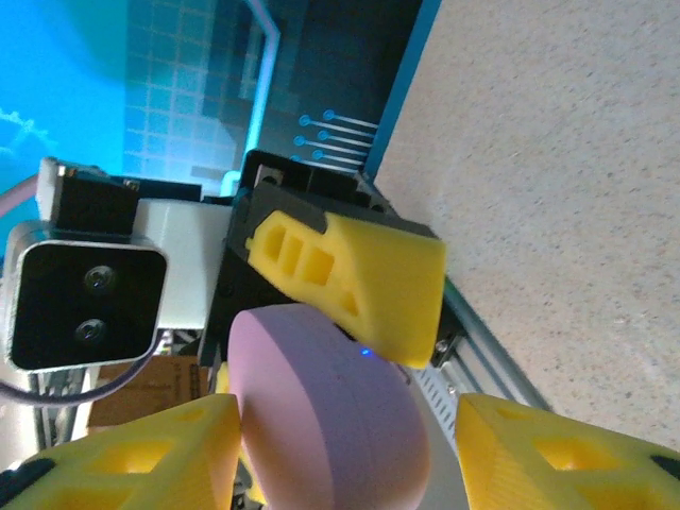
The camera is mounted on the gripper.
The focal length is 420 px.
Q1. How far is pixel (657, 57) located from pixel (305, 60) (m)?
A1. 0.483 m

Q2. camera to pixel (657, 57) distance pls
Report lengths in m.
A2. 0.317 m

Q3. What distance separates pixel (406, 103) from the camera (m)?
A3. 0.655 m

